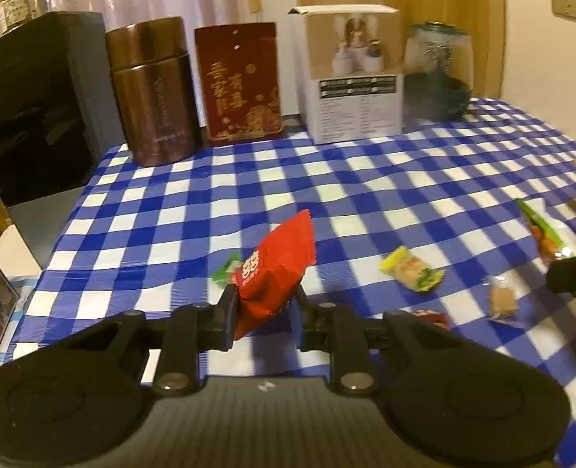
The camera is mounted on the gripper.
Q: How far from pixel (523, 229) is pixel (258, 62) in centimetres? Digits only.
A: 36.8
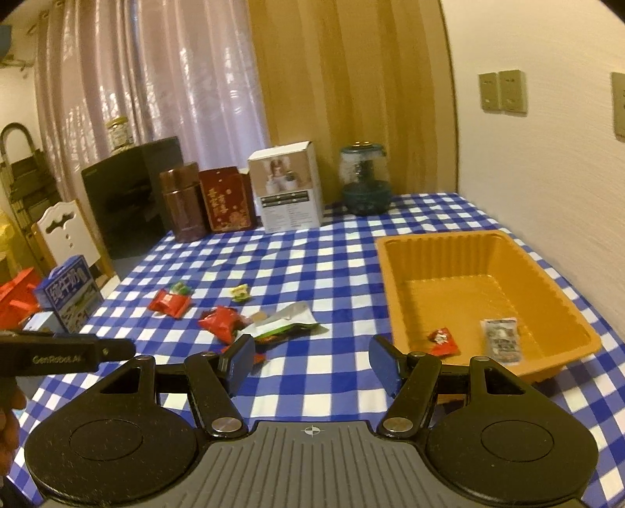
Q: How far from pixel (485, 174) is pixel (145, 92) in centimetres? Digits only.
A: 176.2
